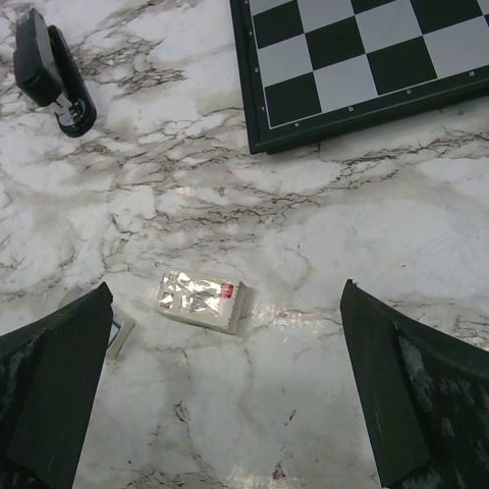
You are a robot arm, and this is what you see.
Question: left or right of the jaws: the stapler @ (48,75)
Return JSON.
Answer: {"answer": "left"}

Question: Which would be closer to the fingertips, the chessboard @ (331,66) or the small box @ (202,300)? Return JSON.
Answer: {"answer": "small box"}

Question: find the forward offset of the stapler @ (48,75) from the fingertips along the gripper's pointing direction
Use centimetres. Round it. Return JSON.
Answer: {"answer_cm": 23}

